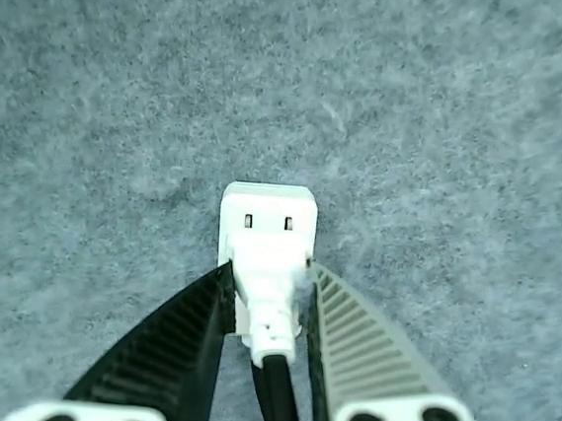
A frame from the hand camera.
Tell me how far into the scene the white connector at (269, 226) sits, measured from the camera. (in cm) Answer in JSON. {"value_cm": 14}
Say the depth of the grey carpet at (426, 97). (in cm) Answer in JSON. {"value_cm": 14}
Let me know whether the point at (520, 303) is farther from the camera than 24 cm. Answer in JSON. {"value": false}
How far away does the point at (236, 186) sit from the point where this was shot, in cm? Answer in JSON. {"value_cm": 14}
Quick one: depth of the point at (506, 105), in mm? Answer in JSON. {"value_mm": 145}
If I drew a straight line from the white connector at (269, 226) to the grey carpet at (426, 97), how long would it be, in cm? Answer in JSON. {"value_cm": 6}
